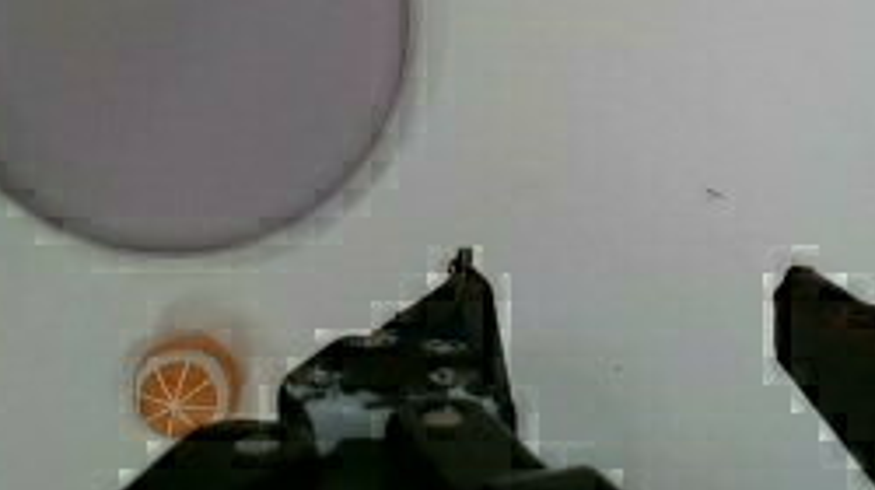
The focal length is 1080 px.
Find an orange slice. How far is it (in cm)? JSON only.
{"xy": [187, 383], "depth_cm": 47.6}
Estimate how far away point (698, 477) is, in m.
0.479
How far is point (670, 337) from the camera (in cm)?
48.3
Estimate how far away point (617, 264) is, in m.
0.484
